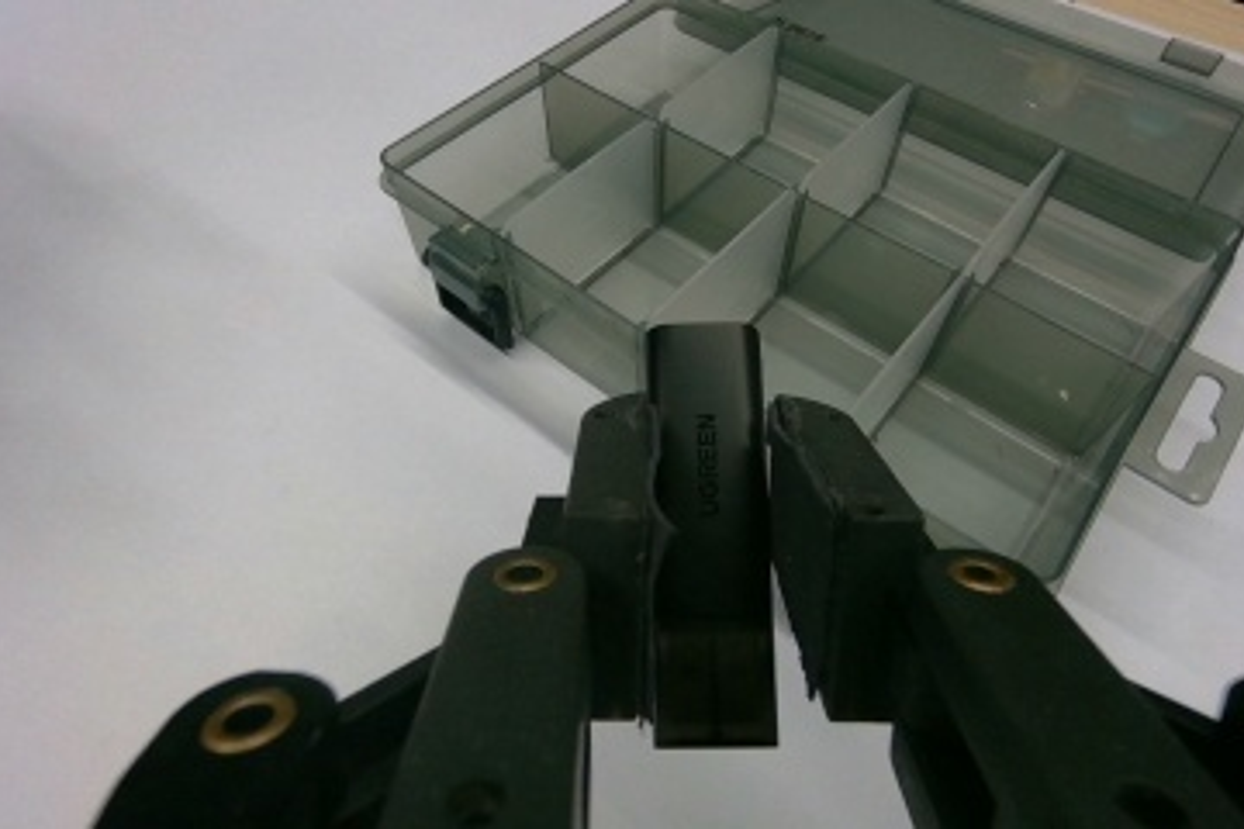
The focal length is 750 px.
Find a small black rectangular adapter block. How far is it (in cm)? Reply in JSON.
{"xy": [706, 519], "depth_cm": 8.8}
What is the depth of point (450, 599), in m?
0.179
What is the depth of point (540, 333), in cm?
21.0
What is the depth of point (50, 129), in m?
0.277
